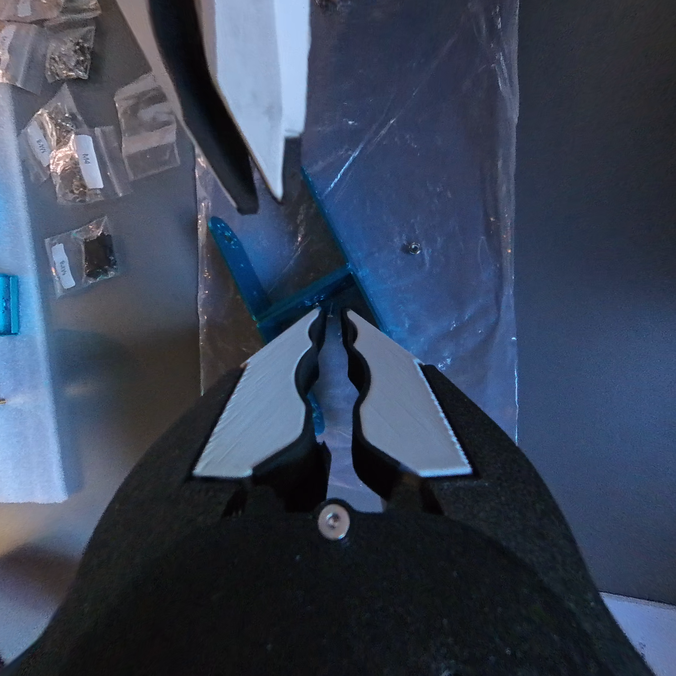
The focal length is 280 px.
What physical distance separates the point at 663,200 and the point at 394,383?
0.483 ft

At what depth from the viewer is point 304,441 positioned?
7.1 cm

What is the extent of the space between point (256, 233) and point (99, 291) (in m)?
0.121

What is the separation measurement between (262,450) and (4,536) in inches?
12.57

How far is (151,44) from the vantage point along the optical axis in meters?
0.068

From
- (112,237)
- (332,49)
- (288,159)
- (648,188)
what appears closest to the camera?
(288,159)

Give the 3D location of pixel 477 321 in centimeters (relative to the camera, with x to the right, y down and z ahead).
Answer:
(6.9, -0.8, 14.1)

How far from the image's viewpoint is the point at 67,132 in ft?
0.627

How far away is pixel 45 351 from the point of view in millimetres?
206

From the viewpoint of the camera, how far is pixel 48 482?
206 millimetres

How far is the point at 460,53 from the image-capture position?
0.451 feet

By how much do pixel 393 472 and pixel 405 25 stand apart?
20.4 cm

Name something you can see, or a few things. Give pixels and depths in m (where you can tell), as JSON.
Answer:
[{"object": "white foam sheet", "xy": [25, 365], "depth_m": 0.207}, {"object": "clear plastic bag", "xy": [457, 128]}]

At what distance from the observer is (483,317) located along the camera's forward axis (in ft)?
0.462

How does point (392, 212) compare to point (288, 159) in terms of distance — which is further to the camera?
point (392, 212)

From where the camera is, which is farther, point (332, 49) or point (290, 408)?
point (332, 49)

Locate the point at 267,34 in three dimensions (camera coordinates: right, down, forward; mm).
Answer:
(-13, -57, 53)

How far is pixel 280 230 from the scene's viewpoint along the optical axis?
162mm
